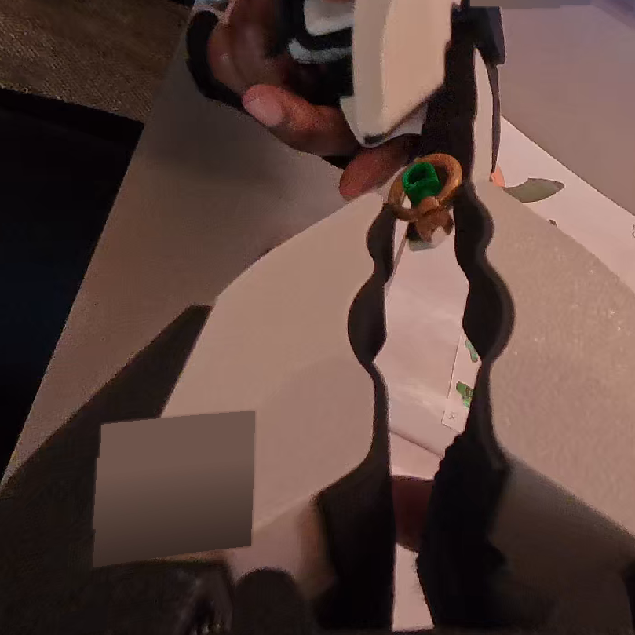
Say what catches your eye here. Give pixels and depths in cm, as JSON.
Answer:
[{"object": "green stud", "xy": [421, 176], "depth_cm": 13.4}]

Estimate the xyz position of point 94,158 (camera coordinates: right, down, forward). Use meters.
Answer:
(-0.127, -0.098, 0.403)

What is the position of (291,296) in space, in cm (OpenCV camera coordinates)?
(-0.3, -0.4, 9.8)

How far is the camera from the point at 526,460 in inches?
2.75

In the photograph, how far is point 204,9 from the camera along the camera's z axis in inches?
11.63

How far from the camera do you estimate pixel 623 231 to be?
35.7 centimetres

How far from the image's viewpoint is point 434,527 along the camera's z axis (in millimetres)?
227

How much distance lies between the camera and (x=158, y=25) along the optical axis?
3.796 feet

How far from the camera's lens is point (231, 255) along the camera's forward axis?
262mm

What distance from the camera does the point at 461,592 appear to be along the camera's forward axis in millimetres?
225

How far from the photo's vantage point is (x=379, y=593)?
221 mm
